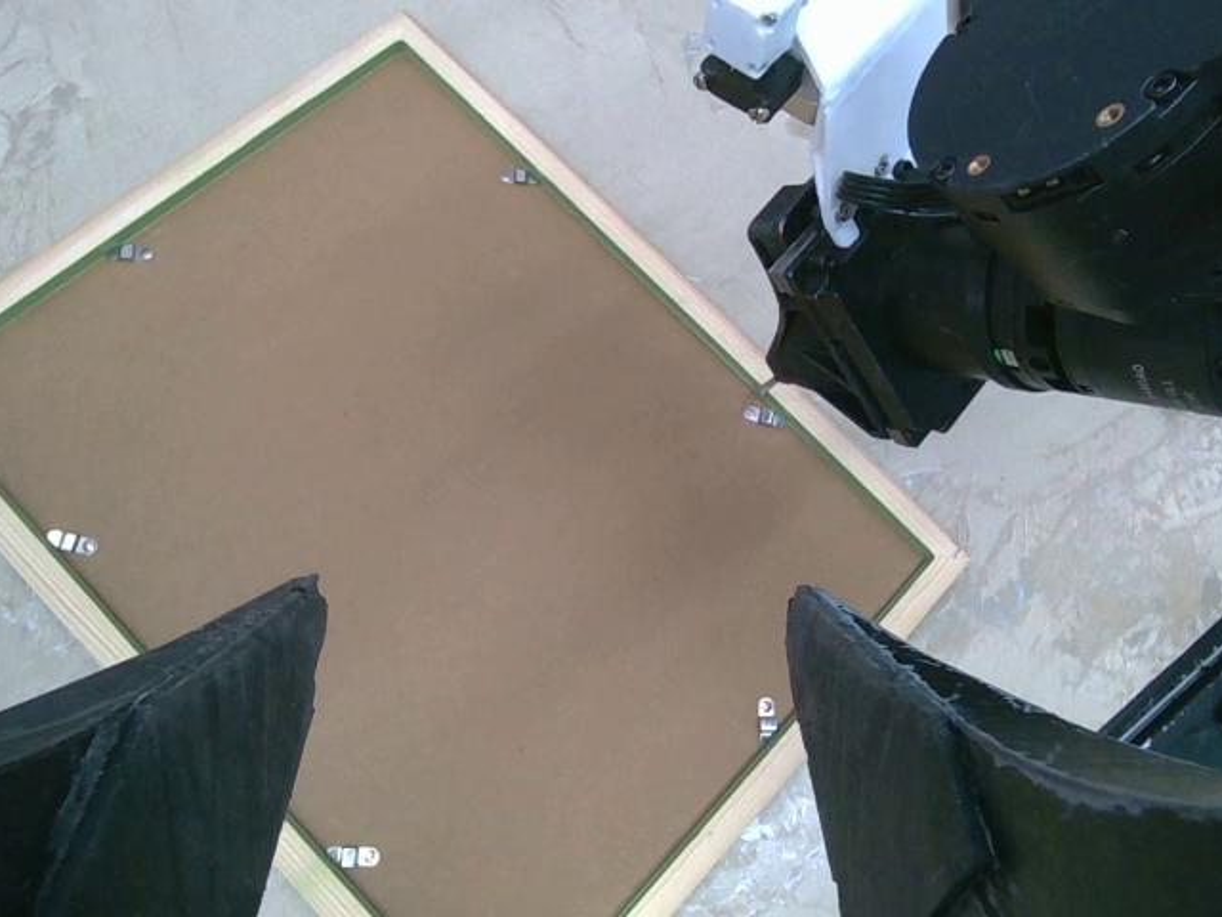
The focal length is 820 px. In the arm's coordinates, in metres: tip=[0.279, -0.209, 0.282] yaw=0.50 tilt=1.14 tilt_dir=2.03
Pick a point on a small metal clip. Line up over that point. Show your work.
Small metal clip: pixel (73, 543)
Where the gripper would land: (526, 672)
Error right in the image ~ -0.213 m
Error up in the image ~ 0.055 m
Image right, in the arm's axes = (cos(yaw), sin(yaw)) = (cos(0.50), sin(0.50)) = (0.878, 0.479)
Image up, in the arm's axes = (-sin(yaw), cos(yaw)) = (-0.479, 0.878)
Move = error right * image right + error up * image up = -0.213 * (0.878, 0.479) + 0.055 * (-0.479, 0.878) = (-0.213, -0.054) m
New position = tip + move = (0.279, -0.209) + (-0.213, -0.054) = (0.066, -0.263) m
Length of the move = sqrt((-0.213)**2 + (-0.054)**2) = 0.220 m
Lined up before the move (within 0.02 m)? 0.220 >= 0.02, so no
